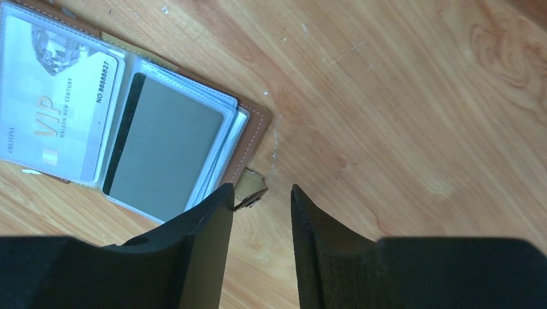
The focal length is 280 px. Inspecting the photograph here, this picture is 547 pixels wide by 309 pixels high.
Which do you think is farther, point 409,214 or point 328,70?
point 409,214

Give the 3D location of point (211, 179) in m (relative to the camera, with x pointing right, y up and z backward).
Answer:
(-0.036, -0.016, -0.170)

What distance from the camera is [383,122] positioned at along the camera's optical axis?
164mm

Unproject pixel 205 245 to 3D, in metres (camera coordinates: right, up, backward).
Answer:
(-0.020, -0.028, -0.085)

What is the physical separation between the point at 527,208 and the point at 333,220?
0.561ft

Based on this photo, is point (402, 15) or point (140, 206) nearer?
point (402, 15)

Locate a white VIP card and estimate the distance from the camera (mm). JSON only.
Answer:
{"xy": [59, 109], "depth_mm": 158}

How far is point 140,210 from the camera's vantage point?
181mm

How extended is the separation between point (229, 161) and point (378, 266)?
0.460 ft

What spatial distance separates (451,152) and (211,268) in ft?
0.51

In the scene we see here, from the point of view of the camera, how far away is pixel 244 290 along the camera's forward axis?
224mm

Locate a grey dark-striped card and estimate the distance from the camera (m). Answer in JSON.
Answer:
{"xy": [168, 148], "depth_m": 0.163}

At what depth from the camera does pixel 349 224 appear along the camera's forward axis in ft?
0.64

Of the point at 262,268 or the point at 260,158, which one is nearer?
the point at 260,158

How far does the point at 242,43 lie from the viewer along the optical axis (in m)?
0.15

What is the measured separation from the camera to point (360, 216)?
0.625 feet

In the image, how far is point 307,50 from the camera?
0.15 m

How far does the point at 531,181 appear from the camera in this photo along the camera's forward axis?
0.17 metres

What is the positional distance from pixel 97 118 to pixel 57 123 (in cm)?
2.5
